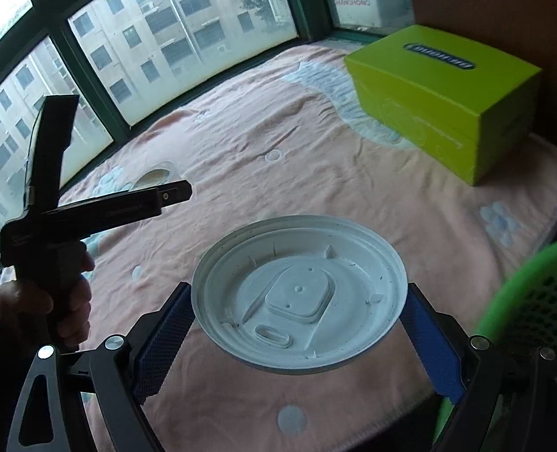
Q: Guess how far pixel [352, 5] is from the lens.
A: That's 71.5 centimeters.
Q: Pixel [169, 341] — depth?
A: Maybe 8.9 centimeters.
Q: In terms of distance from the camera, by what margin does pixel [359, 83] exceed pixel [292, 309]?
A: by 19.5 centimeters
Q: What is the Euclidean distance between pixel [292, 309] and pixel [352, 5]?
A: Somewhere around 105.3 centimeters.
